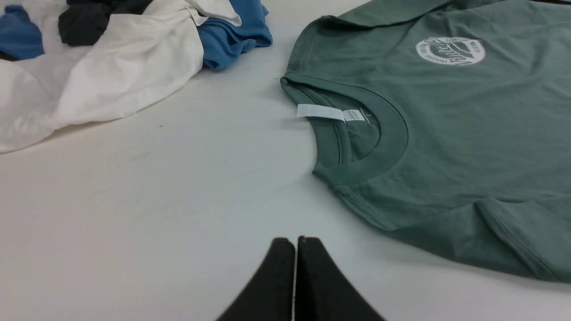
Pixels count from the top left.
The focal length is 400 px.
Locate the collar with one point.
x=356, y=133
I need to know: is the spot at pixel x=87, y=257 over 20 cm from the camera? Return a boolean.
True
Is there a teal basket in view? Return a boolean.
False
